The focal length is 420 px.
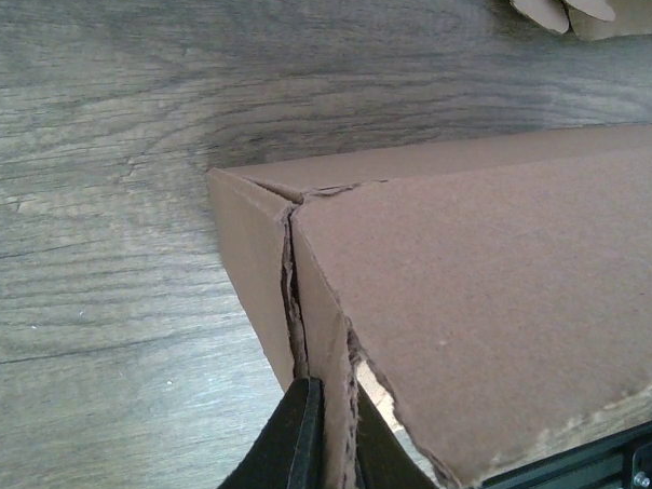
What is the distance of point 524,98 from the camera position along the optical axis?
0.33 m

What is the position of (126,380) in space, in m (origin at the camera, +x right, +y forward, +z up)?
(-0.123, 0.257, -0.084)

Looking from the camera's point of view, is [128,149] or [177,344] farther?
[177,344]

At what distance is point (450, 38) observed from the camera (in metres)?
0.30

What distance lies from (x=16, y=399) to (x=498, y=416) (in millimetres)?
276

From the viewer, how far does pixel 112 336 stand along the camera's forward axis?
0.823 feet

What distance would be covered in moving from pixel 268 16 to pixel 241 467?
261mm

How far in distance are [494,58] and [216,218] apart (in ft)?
0.77

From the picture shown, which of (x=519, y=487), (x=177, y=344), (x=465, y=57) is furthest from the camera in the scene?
(x=519, y=487)

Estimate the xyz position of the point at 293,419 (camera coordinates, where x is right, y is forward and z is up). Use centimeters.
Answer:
(-0.6, 7.0, -2.9)

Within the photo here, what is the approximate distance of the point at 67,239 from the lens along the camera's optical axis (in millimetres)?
236

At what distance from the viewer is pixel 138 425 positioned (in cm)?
26.3

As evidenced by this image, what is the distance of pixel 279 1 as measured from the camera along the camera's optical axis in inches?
10.08

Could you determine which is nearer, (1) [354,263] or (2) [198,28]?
(1) [354,263]

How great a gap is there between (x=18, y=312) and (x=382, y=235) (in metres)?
0.23

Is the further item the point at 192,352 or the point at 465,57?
the point at 465,57

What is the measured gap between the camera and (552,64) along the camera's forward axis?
1.081 ft

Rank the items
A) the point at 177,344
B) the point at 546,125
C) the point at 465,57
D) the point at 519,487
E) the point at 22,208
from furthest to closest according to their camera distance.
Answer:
the point at 519,487, the point at 546,125, the point at 465,57, the point at 177,344, the point at 22,208

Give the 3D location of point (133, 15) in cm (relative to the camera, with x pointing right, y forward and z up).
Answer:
(-10.7, 23.1, 12.6)

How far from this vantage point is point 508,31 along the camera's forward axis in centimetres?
31.2

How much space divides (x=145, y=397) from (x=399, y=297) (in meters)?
0.24

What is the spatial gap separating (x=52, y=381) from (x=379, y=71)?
0.919ft

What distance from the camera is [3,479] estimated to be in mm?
242
